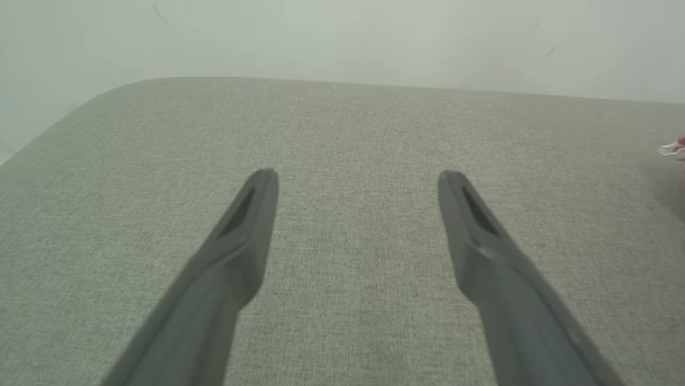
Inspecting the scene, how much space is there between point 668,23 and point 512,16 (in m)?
0.216

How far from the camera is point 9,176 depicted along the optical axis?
0.309 metres

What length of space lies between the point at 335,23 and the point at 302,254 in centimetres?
42.2

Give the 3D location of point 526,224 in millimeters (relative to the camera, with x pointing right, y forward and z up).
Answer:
(111, 247, -19)

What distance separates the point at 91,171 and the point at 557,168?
34.7 centimetres

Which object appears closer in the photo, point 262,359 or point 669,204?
point 262,359

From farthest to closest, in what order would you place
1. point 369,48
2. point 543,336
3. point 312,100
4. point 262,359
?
point 369,48 → point 312,100 → point 262,359 → point 543,336

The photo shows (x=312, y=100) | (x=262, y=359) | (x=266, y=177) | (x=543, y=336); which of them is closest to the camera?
(x=543, y=336)

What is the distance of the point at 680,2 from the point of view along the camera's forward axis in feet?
1.635

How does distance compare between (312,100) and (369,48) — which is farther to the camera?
(369,48)

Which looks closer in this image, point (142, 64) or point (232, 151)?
point (232, 151)

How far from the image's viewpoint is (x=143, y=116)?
1.205 feet

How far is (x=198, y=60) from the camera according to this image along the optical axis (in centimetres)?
60.0

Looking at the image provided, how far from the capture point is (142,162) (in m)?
0.305

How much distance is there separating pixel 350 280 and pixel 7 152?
844 millimetres

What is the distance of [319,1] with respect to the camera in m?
0.532

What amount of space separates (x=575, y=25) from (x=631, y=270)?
1.454ft

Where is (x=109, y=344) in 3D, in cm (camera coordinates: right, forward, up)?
(-11.0, 19.5, -7.1)

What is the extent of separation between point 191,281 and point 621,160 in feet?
1.091

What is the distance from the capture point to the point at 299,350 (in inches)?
7.63

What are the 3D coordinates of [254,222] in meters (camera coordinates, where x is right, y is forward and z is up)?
(-0.019, 0.089, -0.006)

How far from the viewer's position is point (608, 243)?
23.6 centimetres

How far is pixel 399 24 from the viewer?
545 mm
